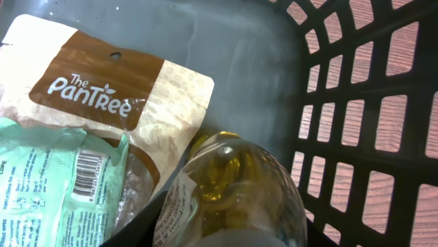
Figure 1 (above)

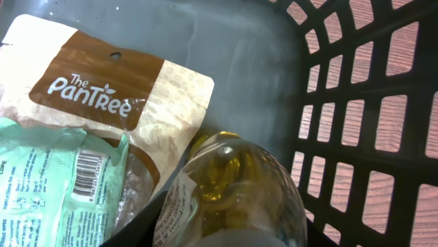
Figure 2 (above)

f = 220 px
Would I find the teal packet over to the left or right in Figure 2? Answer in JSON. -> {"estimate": "left"}
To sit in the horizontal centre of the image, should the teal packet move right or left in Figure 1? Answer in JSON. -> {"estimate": "right"}
